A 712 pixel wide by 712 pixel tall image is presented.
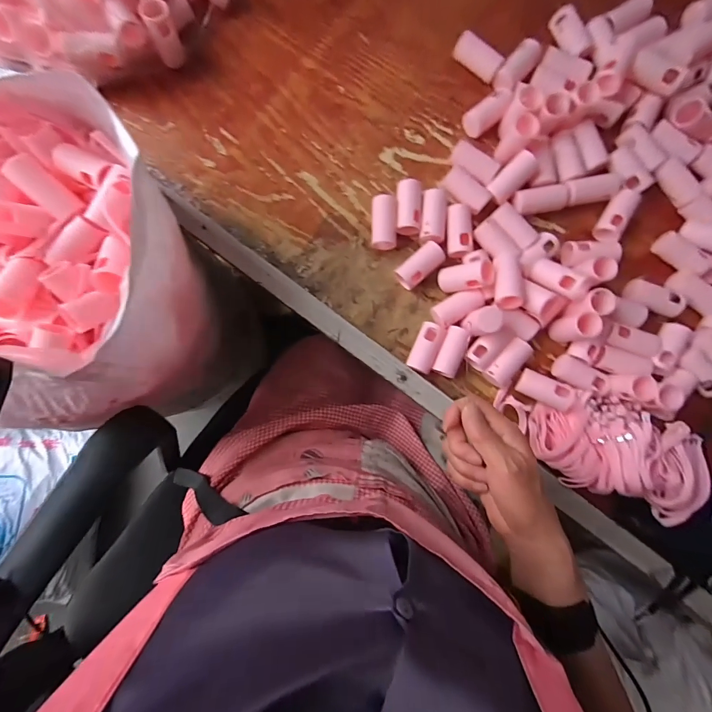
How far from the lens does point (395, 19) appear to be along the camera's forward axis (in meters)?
0.488

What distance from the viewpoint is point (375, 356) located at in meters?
0.453

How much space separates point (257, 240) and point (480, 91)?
1.203ft

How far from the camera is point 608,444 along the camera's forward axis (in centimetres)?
42.1

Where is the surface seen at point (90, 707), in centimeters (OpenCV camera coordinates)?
(-10.7, 14.1, 14.4)

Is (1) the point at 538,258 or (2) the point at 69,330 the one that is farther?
(1) the point at 538,258

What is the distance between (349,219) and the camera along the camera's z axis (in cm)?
47.7

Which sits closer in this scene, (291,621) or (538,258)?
(291,621)

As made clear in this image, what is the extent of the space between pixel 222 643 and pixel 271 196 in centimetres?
46.7

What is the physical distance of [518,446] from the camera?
0.301 m

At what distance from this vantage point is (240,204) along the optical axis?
1.551 ft

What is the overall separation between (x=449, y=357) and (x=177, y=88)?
19.97 inches

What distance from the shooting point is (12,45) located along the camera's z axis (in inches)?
16.41

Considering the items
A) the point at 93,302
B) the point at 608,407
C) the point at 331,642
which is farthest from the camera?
the point at 608,407

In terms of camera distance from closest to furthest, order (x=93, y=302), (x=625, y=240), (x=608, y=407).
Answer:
(x=93, y=302) → (x=608, y=407) → (x=625, y=240)

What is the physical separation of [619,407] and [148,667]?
507 millimetres

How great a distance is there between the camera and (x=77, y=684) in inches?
6.02

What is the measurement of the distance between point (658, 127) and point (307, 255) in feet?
1.634

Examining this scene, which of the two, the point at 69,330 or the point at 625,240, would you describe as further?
the point at 625,240

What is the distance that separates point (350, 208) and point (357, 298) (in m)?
0.122

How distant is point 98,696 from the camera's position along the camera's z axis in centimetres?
14.7

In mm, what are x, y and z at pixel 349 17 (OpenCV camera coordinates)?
(-9, -461, 488)

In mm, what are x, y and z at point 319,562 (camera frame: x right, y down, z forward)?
(-21, 121, 210)
